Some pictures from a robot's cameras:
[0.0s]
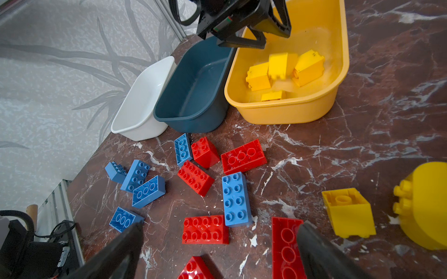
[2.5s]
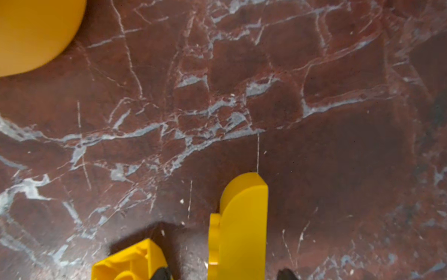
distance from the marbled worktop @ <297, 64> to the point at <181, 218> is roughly 10 centimeters
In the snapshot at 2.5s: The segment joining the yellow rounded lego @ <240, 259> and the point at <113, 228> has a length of 7 centimeters.
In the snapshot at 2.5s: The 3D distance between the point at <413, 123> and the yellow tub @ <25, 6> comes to 18 centimeters.
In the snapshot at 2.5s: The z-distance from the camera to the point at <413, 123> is 13 centimeters.
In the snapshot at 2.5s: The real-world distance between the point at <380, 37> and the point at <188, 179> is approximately 12 centimeters.
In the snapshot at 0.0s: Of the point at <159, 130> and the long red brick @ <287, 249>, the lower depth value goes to the long red brick @ <287, 249>.
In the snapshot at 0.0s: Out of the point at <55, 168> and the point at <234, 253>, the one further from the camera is the point at <55, 168>.
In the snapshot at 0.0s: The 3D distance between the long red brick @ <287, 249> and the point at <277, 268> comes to 2 centimeters.
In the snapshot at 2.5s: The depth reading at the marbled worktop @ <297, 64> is 13 centimeters.
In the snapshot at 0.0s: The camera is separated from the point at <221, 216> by 21 centimeters.
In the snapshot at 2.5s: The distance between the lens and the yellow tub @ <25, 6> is 9 centimeters.
